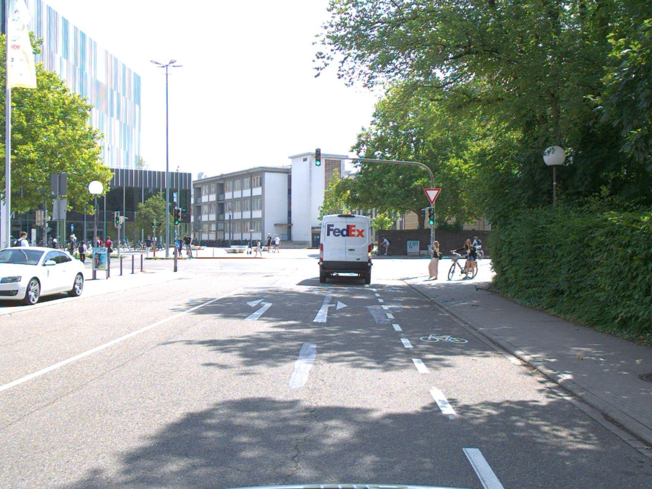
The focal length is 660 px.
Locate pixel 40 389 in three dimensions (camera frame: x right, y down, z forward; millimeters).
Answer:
(-2957, 1430, 6794)

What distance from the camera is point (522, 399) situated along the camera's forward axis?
6684 mm

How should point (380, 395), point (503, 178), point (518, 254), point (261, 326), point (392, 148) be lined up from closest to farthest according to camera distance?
point (380, 395) < point (261, 326) < point (518, 254) < point (503, 178) < point (392, 148)

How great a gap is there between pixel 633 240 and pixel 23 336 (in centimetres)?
1017

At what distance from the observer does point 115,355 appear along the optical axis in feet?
29.0

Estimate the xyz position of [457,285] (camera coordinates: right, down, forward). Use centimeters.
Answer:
(469, 140, 2354)

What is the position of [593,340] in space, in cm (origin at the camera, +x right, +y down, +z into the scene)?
(426, 145, 1052)

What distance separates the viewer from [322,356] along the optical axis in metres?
8.95

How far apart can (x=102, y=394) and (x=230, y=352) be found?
2.79 meters

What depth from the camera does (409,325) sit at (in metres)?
12.7

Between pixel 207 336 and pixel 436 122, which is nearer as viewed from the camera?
pixel 207 336

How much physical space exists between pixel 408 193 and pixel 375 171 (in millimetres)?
4331

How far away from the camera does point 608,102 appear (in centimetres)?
1062

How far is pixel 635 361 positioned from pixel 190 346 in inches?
238

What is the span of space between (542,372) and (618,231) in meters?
4.47

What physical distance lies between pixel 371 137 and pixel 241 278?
1649 inches

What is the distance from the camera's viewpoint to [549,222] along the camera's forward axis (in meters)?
15.2

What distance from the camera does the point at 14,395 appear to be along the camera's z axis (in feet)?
21.4

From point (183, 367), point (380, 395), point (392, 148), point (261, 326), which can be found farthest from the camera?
point (392, 148)

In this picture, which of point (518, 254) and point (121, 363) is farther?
point (518, 254)

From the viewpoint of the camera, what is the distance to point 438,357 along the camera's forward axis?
9.14 metres

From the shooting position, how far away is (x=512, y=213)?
65.4 ft

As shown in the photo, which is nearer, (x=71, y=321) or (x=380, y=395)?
(x=380, y=395)
